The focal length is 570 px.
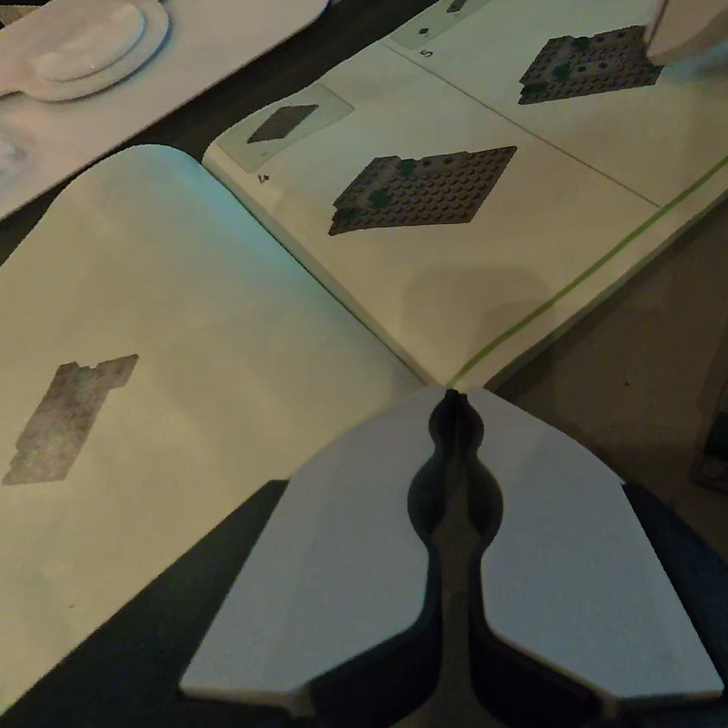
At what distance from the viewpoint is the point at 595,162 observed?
20.5 cm

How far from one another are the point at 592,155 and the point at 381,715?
0.665 feet

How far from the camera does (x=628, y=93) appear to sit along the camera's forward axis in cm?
21.9

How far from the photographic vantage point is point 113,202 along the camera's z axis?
0.792 feet

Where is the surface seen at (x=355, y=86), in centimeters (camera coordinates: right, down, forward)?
(0.2, -12.0, 27.3)

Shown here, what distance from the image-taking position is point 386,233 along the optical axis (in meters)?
0.216

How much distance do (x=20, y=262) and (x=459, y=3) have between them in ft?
0.727

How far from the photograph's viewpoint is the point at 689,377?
0.153 meters

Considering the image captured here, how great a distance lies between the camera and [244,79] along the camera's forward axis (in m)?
0.310

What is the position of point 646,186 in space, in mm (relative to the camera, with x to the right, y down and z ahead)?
(100, -61, 191)

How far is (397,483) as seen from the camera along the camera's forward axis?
93 mm

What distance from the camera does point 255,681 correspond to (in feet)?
0.207

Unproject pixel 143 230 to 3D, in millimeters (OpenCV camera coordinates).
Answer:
(-74, -45, 229)

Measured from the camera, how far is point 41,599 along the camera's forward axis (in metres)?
0.182
